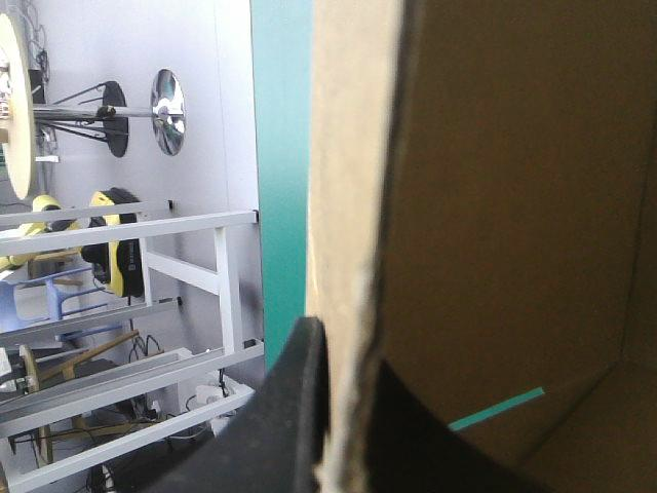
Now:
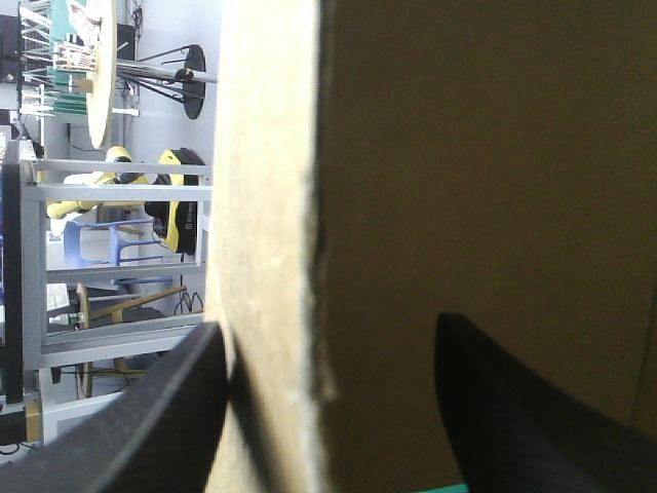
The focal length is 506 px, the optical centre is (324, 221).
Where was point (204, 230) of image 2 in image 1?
[152, 268]
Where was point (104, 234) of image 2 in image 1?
[40, 290]
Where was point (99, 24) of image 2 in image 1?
[6, 70]
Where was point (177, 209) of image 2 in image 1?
[117, 250]
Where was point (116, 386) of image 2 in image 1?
[77, 448]
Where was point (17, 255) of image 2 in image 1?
out of view
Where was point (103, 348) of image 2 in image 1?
[63, 407]
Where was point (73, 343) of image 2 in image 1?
[29, 407]
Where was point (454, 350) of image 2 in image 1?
on the gripper
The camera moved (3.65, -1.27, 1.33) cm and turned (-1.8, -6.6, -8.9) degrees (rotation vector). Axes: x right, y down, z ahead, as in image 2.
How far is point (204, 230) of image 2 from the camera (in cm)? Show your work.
In image 1: (152, 268)
Lens distortion: small
Without the rotation = (152, 268) rotated by (1.8, 6.6, 8.9) degrees = (211, 229)
Disparity in x = 211 − 204 = 7 px, too small to triangulate
Depth by eye ≈ 356.6 cm
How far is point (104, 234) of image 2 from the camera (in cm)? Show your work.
In image 1: (40, 290)
Lens distortion: small
Without the rotation = (40, 290) rotated by (1.8, 6.6, 8.9) degrees = (107, 233)
Disparity in x = 107 − 104 = 3 px, too small to triangulate
Depth by eye ≈ 446.7 cm
